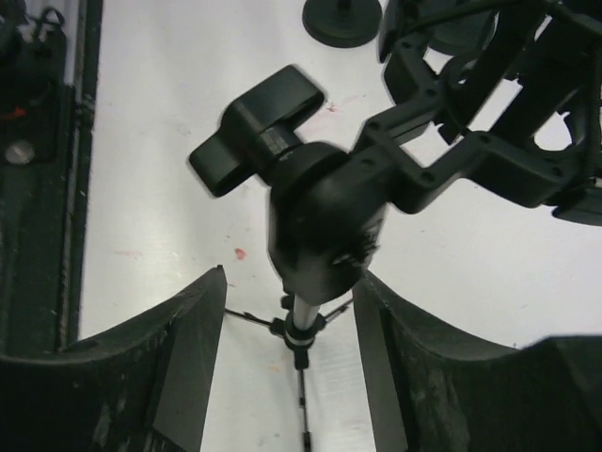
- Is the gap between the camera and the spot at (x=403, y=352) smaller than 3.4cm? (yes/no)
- no
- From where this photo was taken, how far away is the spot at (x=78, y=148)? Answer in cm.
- 42.6cm
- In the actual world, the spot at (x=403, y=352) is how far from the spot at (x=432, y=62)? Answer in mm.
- 496mm
